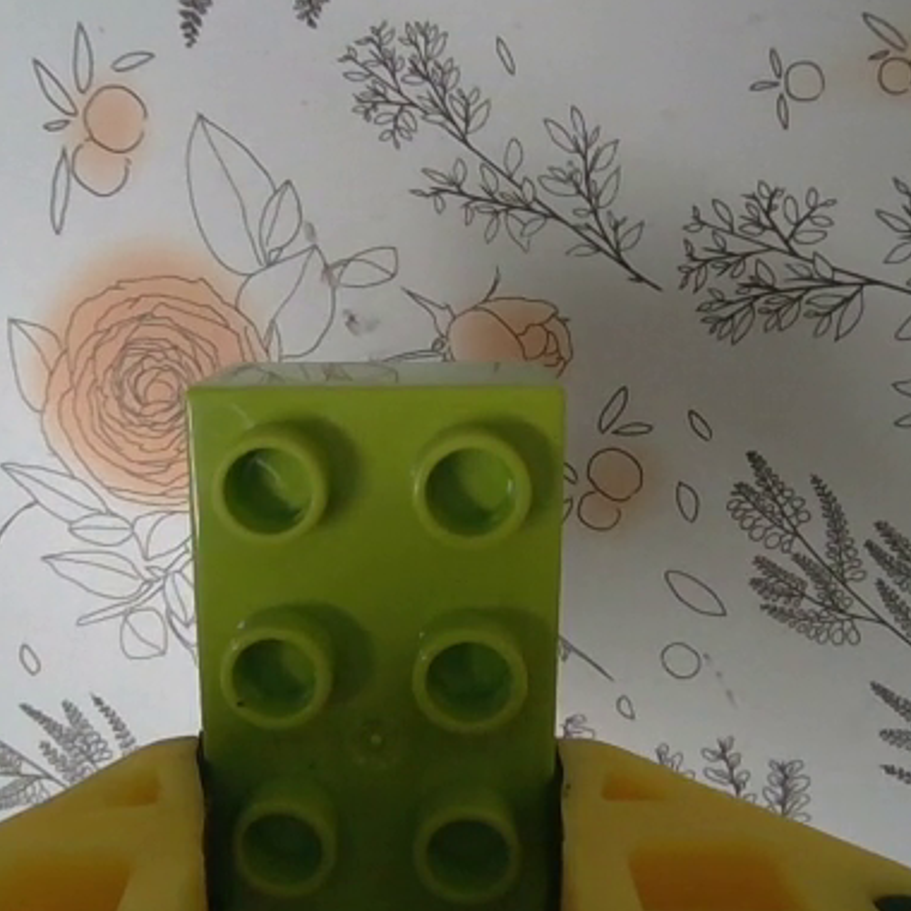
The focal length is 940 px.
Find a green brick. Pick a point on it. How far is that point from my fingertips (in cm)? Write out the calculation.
Where the fingertips would meet: pixel (380, 794), depth ≈ 9.3 cm
Green brick: pixel (375, 504), depth ≈ 7.9 cm
Ahead = object depth - fingertip depth = 7.9 - 9.3 = -1.4 cm
Right of the fingertips ≈ -0.1 cm
Down from the fingertips ≈ -3.0 cm
Straight-line distance = √(ahead² + right² + down²) = √((-1.4)² + (-0.1)² + (-3.0)²) = 3.3 cm
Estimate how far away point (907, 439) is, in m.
0.141
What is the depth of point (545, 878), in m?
0.082
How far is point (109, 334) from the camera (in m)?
0.155
